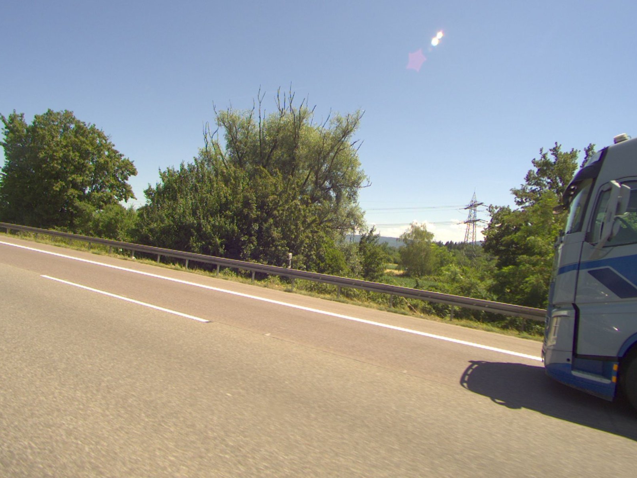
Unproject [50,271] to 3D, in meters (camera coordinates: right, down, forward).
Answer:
(-7.85, 0.93, 11.21)

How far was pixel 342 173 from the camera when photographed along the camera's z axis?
2787 cm

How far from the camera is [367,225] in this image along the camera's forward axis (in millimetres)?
29353

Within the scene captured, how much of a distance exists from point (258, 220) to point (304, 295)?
7854mm

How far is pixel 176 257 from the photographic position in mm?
18133

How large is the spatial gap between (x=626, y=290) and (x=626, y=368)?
1.23 metres

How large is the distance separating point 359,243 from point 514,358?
23.9 m

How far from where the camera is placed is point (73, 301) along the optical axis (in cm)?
739

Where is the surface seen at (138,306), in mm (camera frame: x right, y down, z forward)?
(-3640, 1323, 7786)

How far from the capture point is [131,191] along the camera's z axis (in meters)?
37.3

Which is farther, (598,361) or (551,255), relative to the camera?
(551,255)

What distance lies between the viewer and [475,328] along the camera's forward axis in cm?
1129

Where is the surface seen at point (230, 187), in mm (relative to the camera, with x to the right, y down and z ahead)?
(-4994, -2786, 22198)

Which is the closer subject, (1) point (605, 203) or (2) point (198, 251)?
(1) point (605, 203)

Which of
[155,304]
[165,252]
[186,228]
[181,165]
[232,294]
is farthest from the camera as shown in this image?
[181,165]

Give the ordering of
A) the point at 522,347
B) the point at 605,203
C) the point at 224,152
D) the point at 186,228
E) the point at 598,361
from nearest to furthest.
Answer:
the point at 598,361
the point at 605,203
the point at 522,347
the point at 186,228
the point at 224,152

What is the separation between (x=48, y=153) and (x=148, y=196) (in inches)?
517

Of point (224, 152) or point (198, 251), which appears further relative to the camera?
point (224, 152)

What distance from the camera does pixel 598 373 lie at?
17.5ft

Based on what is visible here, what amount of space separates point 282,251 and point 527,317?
1126 cm

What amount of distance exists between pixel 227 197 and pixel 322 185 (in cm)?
761

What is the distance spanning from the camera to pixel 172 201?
21659 mm

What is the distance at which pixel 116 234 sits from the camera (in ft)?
89.1
